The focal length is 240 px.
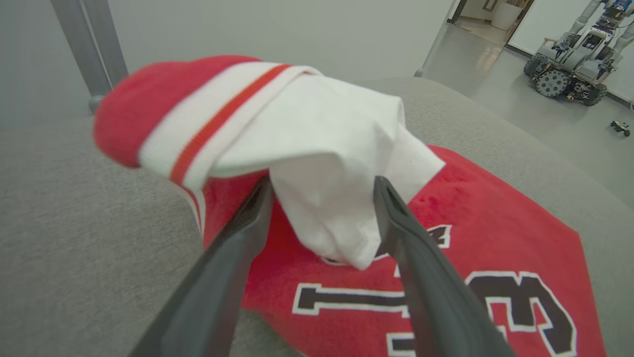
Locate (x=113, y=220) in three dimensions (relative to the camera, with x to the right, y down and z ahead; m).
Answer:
(-0.136, 0.034, 0.156)

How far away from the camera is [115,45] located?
41.7cm

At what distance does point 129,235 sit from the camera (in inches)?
5.94

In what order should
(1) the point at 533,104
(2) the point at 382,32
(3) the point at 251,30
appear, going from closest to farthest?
(3) the point at 251,30
(2) the point at 382,32
(1) the point at 533,104

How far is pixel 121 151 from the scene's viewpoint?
0.071m

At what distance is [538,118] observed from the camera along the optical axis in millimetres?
1760

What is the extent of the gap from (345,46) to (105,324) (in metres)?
0.750

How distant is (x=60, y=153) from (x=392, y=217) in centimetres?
26.2

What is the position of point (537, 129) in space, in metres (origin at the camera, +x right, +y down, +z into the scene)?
(1.513, -0.281, 1.607)

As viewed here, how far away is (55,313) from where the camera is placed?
0.376ft

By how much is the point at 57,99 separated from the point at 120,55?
0.143 metres

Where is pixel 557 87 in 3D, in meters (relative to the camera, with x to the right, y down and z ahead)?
(2.065, -0.707, 1.973)

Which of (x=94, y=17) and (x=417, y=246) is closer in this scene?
(x=417, y=246)

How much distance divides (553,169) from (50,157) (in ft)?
1.977

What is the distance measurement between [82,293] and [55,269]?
0.024m

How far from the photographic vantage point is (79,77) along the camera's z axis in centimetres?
41.7

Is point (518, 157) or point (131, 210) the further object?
point (518, 157)

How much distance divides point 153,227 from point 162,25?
44.9 centimetres

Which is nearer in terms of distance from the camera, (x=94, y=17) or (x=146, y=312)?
(x=146, y=312)

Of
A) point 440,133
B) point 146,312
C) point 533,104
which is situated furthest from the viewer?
point 533,104

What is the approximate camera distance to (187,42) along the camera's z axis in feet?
1.563

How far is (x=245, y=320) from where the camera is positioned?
131 mm

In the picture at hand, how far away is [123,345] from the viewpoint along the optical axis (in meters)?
0.113
